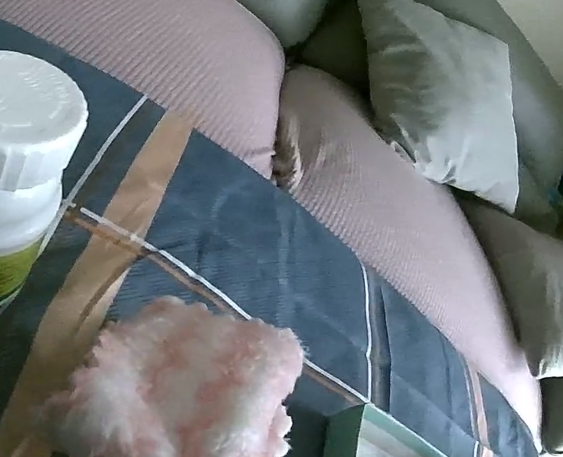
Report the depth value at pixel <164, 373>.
About 10 cm.

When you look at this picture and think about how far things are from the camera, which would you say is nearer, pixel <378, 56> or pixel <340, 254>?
Pixel <340, 254>.

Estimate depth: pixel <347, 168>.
About 52 cm.

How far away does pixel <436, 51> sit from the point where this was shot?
About 71 cm.

